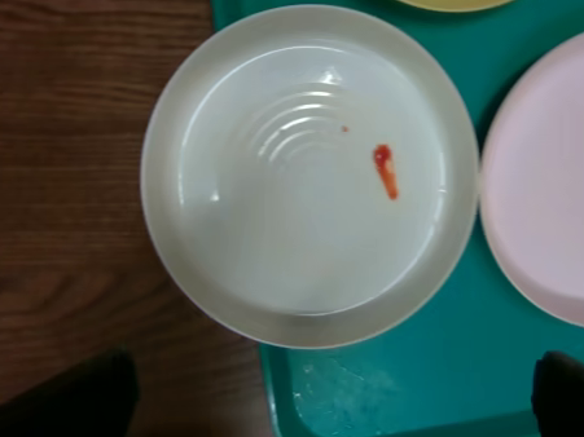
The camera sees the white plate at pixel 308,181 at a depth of 24.6 cm.
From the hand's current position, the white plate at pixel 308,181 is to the left.
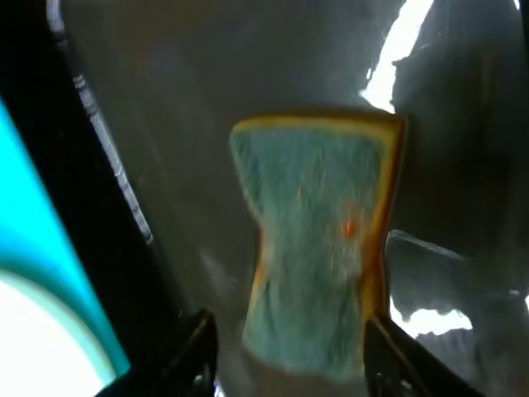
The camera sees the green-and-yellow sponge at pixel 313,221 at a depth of 12.1 cm.
